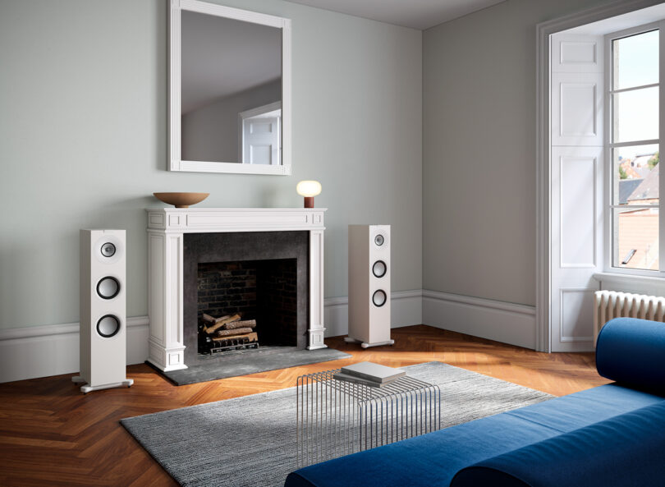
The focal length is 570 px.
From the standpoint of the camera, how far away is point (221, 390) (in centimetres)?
394

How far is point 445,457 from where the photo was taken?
72.1 inches

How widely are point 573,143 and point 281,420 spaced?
3457 millimetres

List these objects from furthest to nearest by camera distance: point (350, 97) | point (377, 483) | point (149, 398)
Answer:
point (350, 97)
point (149, 398)
point (377, 483)

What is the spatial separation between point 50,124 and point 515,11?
4115 mm

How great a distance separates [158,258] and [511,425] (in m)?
3.15

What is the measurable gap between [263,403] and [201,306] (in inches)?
69.5

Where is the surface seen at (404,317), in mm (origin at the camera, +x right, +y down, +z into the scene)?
(778, 800, 6215)

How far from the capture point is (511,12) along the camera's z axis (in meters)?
5.33

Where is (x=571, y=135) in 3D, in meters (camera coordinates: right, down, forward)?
(2.07, -0.93, 4.96)

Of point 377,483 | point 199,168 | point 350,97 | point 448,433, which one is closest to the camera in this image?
point 377,483

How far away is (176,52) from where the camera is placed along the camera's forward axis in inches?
185

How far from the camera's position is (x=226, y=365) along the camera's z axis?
4.55 m

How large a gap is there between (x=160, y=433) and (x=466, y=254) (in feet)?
12.1

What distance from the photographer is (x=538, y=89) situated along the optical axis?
198 inches

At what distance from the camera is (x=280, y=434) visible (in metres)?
3.10

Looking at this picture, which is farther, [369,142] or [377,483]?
[369,142]

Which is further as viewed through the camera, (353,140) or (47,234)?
(353,140)

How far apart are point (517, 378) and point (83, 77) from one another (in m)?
3.97

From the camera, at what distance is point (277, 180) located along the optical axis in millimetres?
5297

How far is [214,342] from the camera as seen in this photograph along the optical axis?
16.2 ft

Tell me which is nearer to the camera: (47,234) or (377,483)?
(377,483)

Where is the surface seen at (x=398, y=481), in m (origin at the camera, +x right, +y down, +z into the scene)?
(0.19, 0.69, 1.66)
